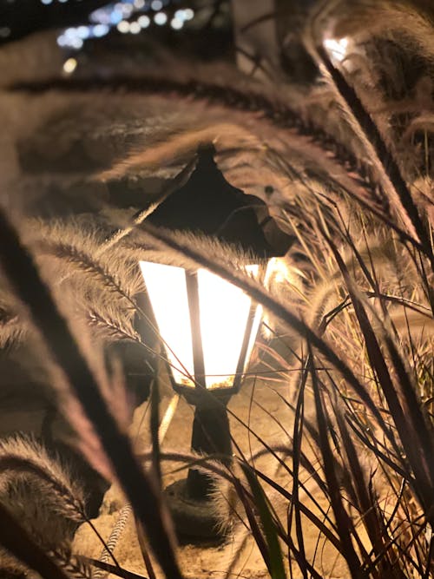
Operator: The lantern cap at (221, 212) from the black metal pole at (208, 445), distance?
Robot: Between the lantern cap at (221, 212) and the black metal pole at (208, 445), the distance is 30.6 cm.
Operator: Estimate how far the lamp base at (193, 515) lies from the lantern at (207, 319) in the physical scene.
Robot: Between the lantern at (207, 319) and the lamp base at (193, 515), the distance is 24.5 cm.
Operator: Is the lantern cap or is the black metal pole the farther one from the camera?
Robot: From the camera's viewpoint, the farther of the lantern cap and the black metal pole is the black metal pole.
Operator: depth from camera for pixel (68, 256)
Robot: The depth of pixel (68, 256) is 61.4 cm.
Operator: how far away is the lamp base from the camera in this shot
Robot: The lamp base sits 90.7 cm from the camera.
